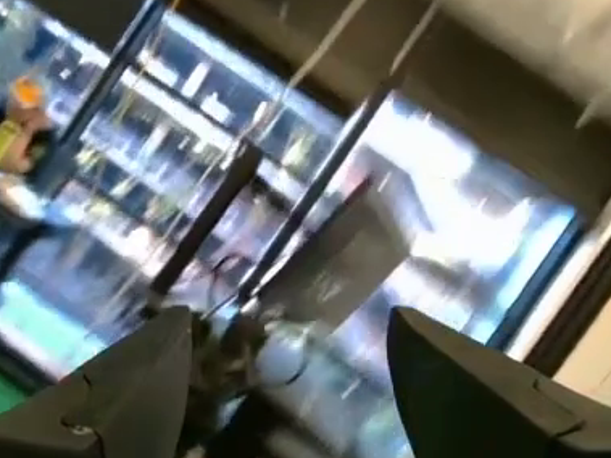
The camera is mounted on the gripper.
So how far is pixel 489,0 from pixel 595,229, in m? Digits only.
1.362
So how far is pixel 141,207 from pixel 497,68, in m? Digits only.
2.126
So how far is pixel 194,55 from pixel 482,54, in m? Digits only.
1.576
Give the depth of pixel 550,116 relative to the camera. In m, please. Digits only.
3.014
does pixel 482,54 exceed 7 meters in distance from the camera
no
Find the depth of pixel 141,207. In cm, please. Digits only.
299.4
